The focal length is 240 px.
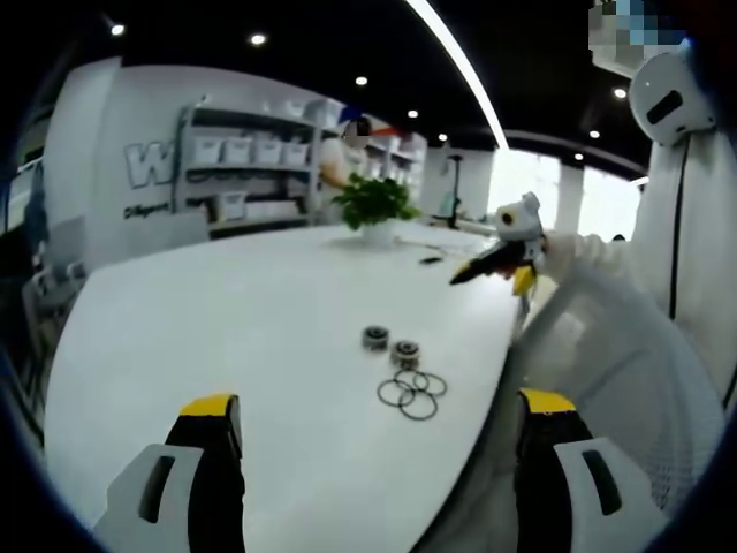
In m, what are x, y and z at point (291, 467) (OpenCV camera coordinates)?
(-0.072, 0.160, 0.159)

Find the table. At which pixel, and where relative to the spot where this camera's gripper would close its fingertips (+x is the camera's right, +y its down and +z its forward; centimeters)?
(229,323), offset (-25.1, 1.0, 24.6)

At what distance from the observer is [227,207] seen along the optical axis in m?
1.981

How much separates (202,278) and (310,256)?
0.369m

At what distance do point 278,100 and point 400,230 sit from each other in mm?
2010

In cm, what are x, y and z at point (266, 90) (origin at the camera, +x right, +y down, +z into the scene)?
(-132.0, -235.0, 208.0)

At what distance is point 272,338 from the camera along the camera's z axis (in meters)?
0.343

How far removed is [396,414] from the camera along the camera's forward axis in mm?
236

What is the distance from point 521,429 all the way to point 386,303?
0.430 meters

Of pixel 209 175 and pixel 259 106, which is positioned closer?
pixel 259 106

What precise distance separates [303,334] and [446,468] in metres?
0.278

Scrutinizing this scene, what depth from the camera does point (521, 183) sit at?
13.726 ft

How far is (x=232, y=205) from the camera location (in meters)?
2.013

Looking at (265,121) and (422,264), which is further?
(265,121)

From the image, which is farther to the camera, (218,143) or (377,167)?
(377,167)

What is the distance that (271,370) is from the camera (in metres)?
0.278

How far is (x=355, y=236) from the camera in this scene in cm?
120.2

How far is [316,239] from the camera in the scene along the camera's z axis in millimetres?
1089
